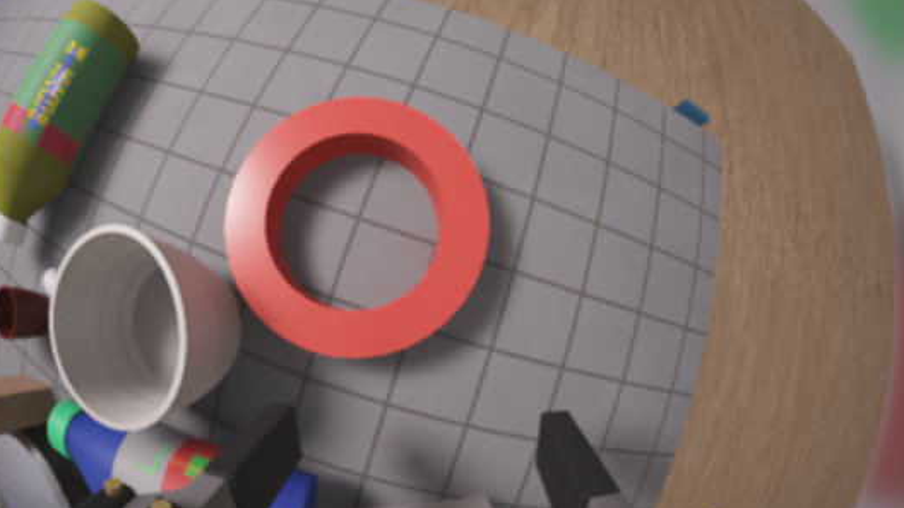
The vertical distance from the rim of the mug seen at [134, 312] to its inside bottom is 5 centimeters.
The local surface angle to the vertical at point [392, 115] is 90 deg.
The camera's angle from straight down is 13 deg.
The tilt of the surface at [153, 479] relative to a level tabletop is 32 deg.
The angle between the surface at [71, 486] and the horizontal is 89 deg.
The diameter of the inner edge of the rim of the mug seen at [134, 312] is 7 centimeters.
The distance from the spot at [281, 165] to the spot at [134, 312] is 11 centimeters.
